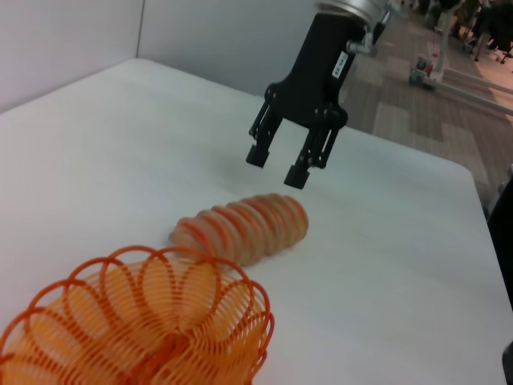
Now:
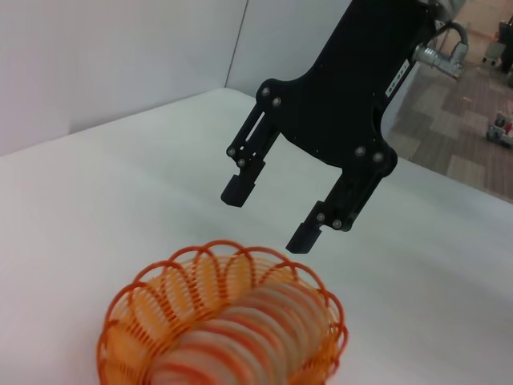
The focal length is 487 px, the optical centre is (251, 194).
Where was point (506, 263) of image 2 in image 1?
[430, 217]
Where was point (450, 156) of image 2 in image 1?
[376, 103]
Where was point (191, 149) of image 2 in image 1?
[101, 134]
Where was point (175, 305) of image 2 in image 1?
[86, 322]
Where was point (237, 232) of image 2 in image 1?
[157, 223]
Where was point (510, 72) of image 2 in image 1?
[427, 13]
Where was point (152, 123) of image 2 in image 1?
[54, 109]
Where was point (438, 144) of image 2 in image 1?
[365, 93]
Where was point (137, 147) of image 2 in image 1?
[38, 139]
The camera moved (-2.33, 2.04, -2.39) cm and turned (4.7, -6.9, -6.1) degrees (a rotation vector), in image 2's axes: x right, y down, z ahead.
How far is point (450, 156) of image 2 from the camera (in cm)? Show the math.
Match in image 1: (376, 103)
Lens distortion: small
Corrected for the turn = (376, 103) rotated by (-4.7, 6.9, 6.1) degrees = (446, 158)
Shift in x = 446 − 450 = -4 px, too small to triangulate
Depth ≈ 284.5 cm
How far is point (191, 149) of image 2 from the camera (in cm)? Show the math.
Match in image 1: (101, 134)
Lens distortion: small
Corrected for the turn = (101, 134) rotated by (-4.7, 6.9, 6.1) degrees = (169, 163)
Shift in x = 169 − 191 = -22 px
Pixels from centre = 169 − 251 = -82 px
Depth = (focal length × move right − pixels from centre × move ahead) / shift = (487 × (-2.33) − (-82) × (-2.39)) / (-22) = (-1134.71 − 195.98) / (-22) = -1330.69 / (-22) = 60.5 cm
